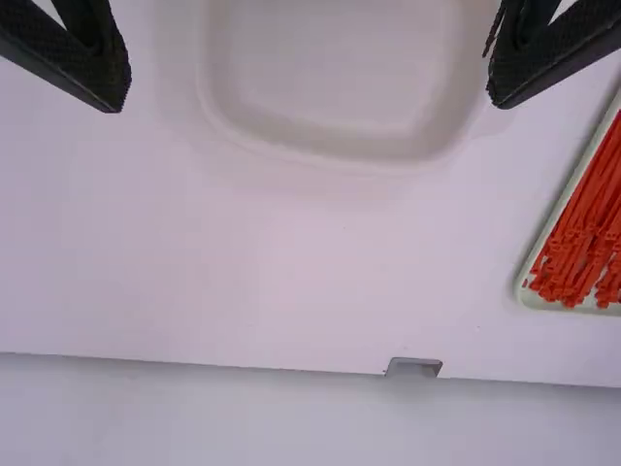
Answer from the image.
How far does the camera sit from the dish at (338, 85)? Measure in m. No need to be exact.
0.28 metres
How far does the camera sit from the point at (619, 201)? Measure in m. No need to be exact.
0.33 metres
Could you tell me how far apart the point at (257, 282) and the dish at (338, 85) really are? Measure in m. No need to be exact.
0.20 metres
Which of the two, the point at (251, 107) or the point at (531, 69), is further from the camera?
the point at (251, 107)
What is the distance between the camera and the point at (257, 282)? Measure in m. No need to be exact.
0.37 metres
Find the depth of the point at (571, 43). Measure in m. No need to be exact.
0.07 metres
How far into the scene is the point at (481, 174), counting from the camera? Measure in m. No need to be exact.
0.32 metres
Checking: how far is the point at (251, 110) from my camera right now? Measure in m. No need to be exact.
0.27 metres
